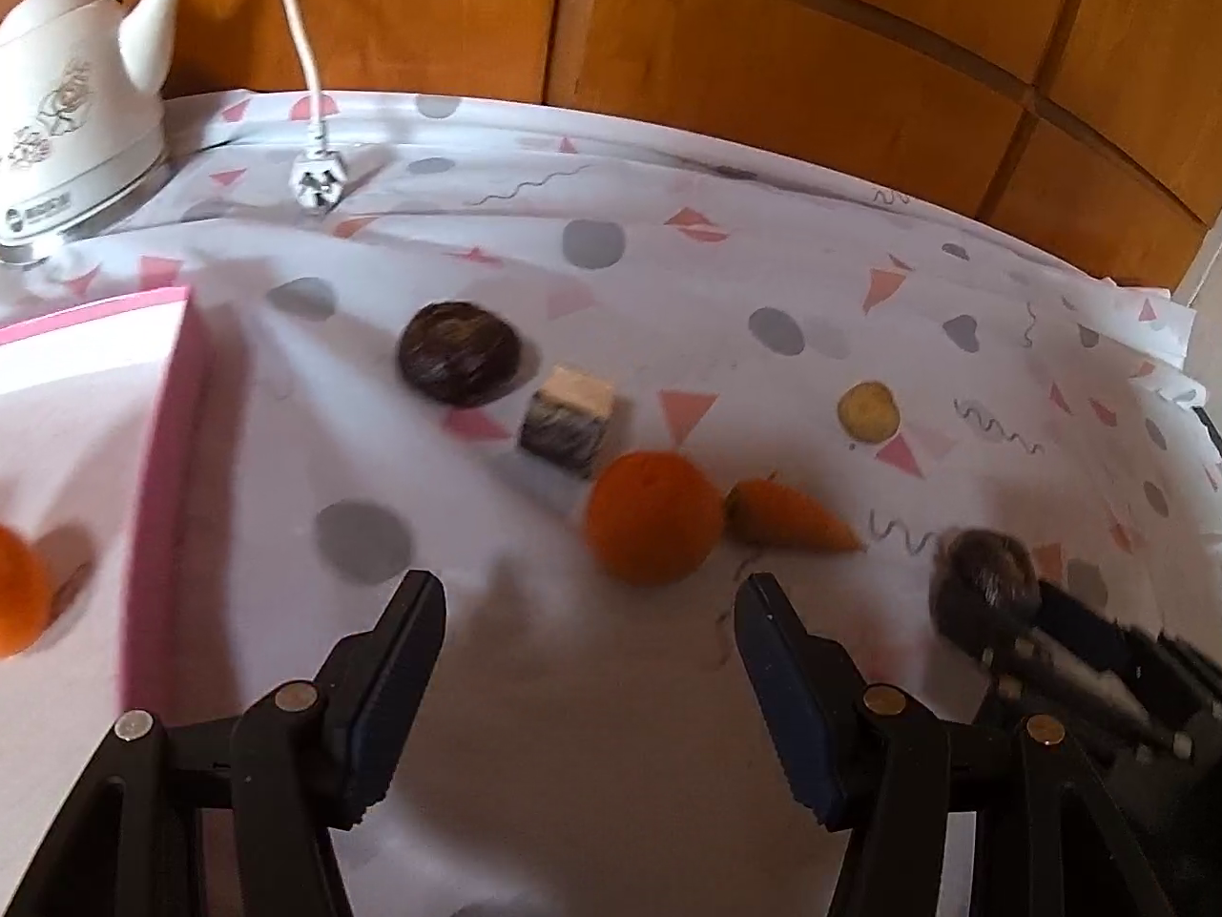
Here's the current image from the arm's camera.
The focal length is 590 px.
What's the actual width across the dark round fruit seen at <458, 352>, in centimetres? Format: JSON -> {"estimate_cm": 4.2}
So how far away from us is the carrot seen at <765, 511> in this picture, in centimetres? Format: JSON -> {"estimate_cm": 18.1}
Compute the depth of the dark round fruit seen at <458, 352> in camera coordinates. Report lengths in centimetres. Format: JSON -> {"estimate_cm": 19.5}
